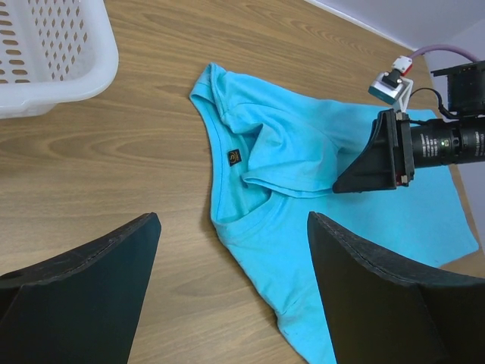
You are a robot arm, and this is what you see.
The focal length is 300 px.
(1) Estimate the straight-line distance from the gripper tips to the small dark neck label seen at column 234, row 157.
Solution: 21.1 centimeters
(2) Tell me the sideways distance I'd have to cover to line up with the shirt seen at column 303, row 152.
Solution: 9.0 centimeters to the right
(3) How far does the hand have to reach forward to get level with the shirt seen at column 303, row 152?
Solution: 22.1 centimeters
